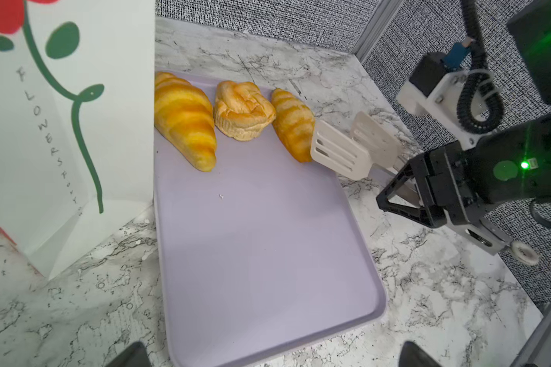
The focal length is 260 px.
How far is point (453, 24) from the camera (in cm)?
57.5
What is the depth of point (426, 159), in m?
0.23
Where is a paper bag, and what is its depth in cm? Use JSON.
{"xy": [25, 55], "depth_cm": 10.9}
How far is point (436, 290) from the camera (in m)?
0.40
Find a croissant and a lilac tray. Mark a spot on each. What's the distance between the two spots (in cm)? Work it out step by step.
Croissant: at (294, 116), depth ≈ 39.0 cm
Lilac tray: at (272, 279), depth ≈ 29.4 cm
Difference across the image ≈ 21.2 cm
Depth difference = 39.0 - 29.4 = 9.6 cm
Total distance = sqrt(difference across the image^2 + depth difference^2) = sqrt(21.2^2 + 9.6^2) = 23.3 cm
